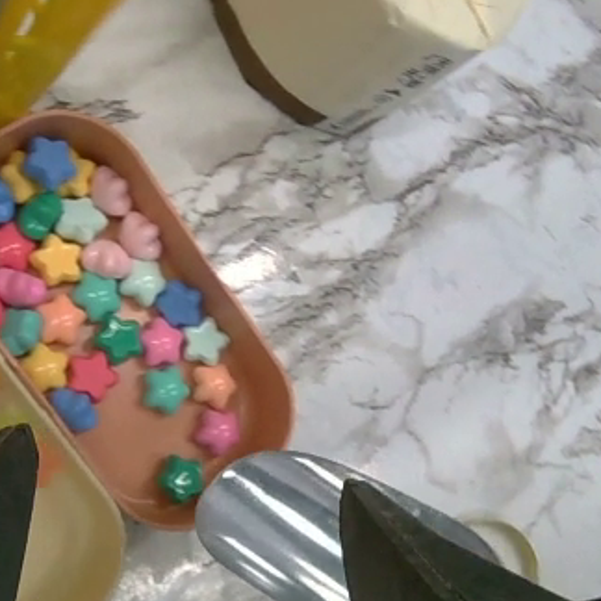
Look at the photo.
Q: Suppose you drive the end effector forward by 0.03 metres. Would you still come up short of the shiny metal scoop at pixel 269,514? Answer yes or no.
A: yes
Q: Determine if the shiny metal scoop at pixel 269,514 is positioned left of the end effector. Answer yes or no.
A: no
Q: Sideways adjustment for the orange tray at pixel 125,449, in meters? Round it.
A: 0.04 metres to the left
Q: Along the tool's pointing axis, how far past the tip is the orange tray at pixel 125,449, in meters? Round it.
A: approx. 0.13 metres
